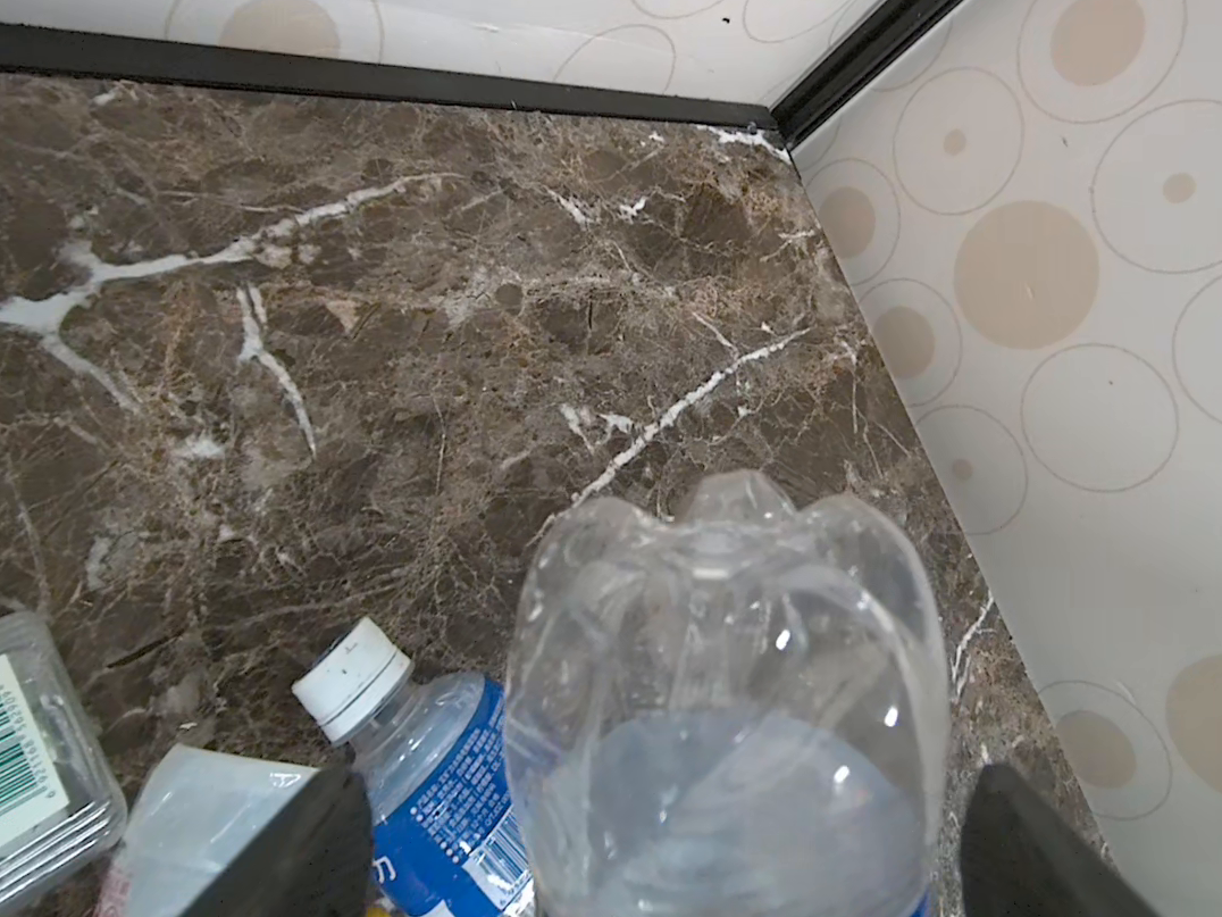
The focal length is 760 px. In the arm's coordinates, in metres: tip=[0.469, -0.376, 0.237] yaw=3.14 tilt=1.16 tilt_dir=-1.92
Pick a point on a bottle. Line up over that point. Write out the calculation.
Bottle: at (424, 733)
Spot straight below the gripper: (244, 868)
Error right in the picture ≈ 0.032 m
Error up in the picture ≈ 0.033 m
Picture right, in the arm's axes = (cos(yaw), sin(yaw)) = (cos(3.14), sin(3.14)) = (-1.000, 0.002)
Picture up, in the arm's axes = (-sin(yaw), cos(yaw)) = (-0.002, -1.000)
Move = error right * picture right + error up * picture up = 0.032 * (-1.000, 0.002) + 0.033 * (-0.002, -1.000) = (-0.032, -0.033) m
Target = tip + move = (0.469, -0.376) + (-0.032, -0.033) = (0.437, -0.409) m
Length of the move = sqrt((-0.032)^2 + (-0.033)^2) = 0.046 m
Lined up before moving (within 0.02 m)? 0.046 >= 0.02, so no
